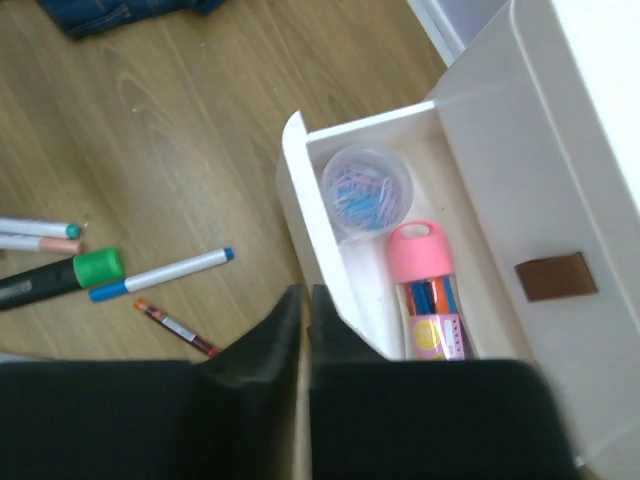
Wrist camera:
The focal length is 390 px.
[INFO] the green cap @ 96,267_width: 1.4in
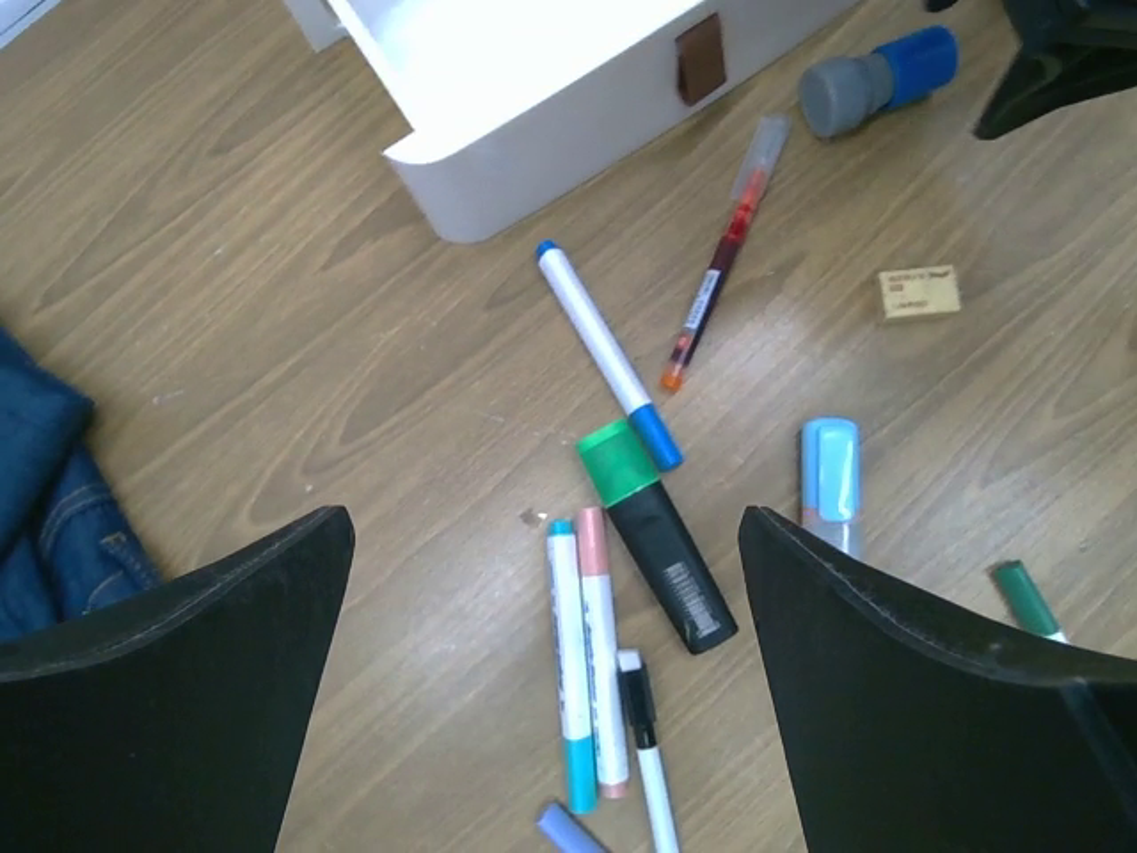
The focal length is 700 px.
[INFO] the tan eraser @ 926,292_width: 0.9in
